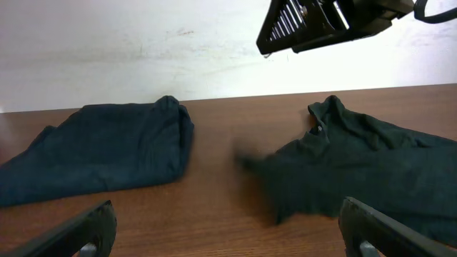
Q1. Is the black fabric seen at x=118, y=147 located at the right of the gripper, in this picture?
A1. Nope.

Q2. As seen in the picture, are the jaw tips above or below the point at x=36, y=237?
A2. Above.

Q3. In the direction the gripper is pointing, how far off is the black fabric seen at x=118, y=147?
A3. About 25.1 cm.

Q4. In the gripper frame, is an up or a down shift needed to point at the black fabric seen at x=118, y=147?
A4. Down.

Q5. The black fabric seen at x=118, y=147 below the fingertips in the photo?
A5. Nope.

